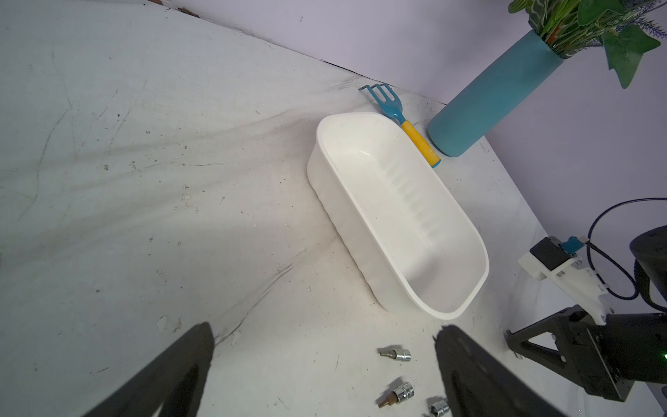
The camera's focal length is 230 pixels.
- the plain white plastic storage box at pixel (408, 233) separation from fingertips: 27.3cm
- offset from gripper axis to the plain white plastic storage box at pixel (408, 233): right 11.8cm, down 10.1cm
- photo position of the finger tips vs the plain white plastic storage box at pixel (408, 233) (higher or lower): lower
